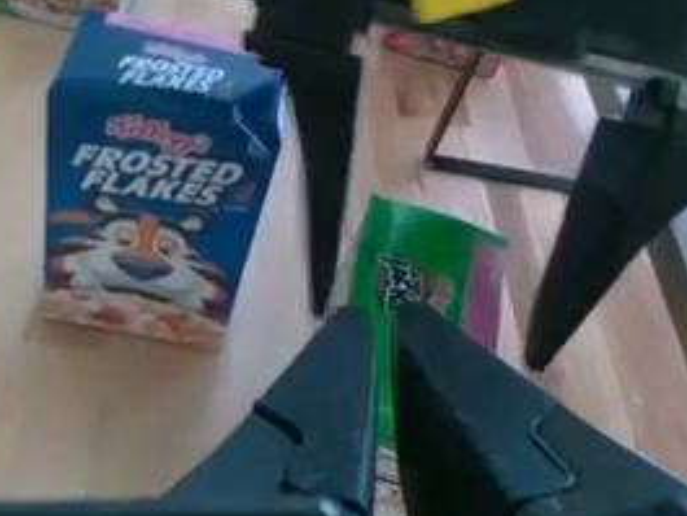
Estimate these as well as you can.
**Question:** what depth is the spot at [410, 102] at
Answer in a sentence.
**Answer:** Relative to the camera, the spot at [410, 102] sits at a depth of 48.3 centimeters.

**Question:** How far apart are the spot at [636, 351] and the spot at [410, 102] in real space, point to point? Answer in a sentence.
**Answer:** As the crow flies, the spot at [636, 351] to the spot at [410, 102] is 18.3 centimeters.

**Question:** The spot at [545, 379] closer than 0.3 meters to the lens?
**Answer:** no

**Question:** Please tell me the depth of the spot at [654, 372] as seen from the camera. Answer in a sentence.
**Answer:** The distance from the camera to the spot at [654, 372] is 39.7 centimeters.

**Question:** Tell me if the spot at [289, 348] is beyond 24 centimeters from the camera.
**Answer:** yes

